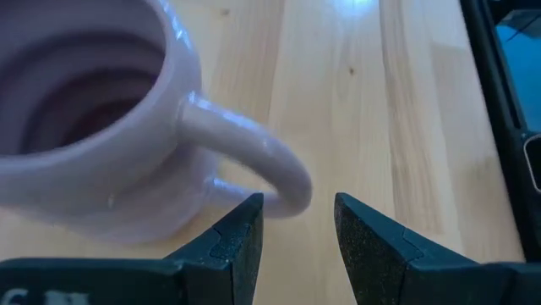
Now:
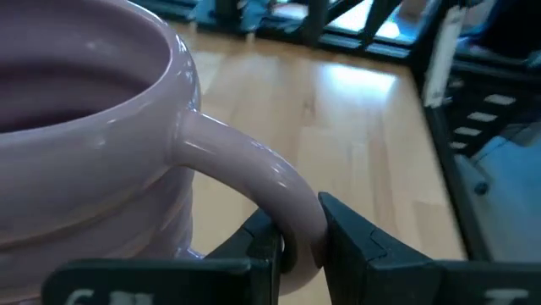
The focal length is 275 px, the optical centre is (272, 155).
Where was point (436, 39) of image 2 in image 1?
out of view
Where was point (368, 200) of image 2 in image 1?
[376, 37]
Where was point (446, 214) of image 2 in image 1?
[467, 55]
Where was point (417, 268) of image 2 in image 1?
on the gripper
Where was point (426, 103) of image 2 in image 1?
out of view
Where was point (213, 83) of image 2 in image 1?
out of view
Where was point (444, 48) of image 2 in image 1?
out of view
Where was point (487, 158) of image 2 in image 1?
hidden
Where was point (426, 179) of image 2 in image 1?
[446, 17]
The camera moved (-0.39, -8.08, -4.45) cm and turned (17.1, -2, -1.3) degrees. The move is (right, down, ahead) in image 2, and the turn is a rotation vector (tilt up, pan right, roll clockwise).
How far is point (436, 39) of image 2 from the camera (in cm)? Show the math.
Same point in image 1: out of view, so can't triangulate
Depth by eye ~ 45.1 cm
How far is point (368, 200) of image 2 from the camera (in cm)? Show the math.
Same point in image 1: (376, 37)
Lens distortion: small
Without the rotation = (376, 37) rotated by (-17.1, 2, 1.3) degrees = (380, 127)
Disparity in y = 127 - 200 = -73 px
Pixels from centre = 127 - 155 = -28 px
Depth = (focal length * move down - pixels from centre * move ahead) / disparity = (275 * (-8.08) - (-28) * (-4.45)) / (-73) = (-2222 - 124.6) / (-73) = -2346.6 / (-73) = 32.1 cm
